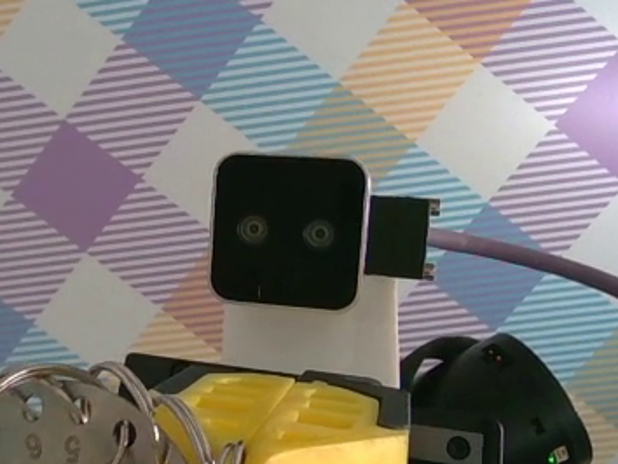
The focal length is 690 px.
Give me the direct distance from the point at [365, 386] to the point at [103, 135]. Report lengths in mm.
around 509 millimeters
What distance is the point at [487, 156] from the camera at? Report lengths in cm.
around 65.1 centimeters
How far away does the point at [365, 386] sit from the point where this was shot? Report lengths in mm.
around 158 millimeters
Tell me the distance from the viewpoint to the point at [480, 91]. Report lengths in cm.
around 64.0 centimeters
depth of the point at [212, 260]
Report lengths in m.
around 0.181 meters
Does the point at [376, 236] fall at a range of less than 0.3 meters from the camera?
yep
